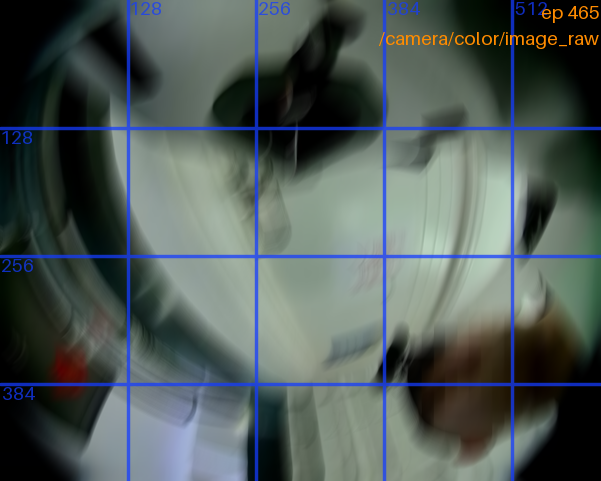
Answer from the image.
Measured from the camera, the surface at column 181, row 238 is 27.3 cm away.
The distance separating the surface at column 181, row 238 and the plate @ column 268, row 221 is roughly 21.4 cm.
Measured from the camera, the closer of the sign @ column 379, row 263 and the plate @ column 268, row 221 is the plate.
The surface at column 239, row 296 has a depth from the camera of 32.2 cm.
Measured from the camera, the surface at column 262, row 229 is 30.8 cm away.
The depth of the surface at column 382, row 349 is 62.1 cm.
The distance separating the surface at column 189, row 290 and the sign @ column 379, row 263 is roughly 55.2 cm.
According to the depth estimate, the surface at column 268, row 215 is 29.9 cm from the camera.
